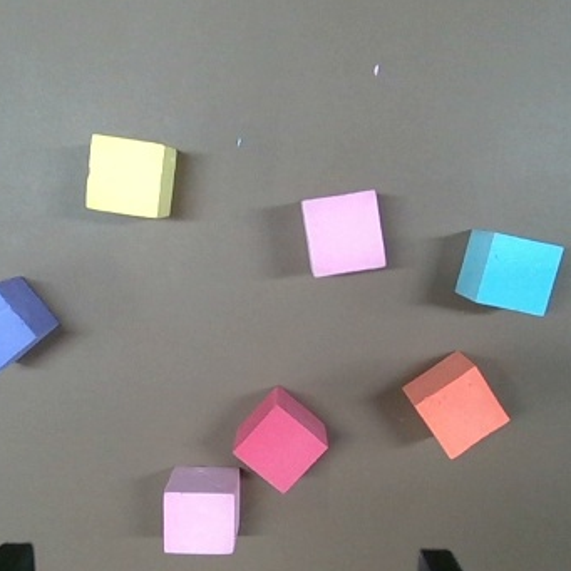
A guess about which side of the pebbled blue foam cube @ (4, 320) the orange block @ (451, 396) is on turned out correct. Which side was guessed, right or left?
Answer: right
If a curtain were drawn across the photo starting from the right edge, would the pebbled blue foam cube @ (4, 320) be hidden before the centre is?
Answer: no
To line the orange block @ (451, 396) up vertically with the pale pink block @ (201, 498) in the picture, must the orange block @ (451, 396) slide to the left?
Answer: yes
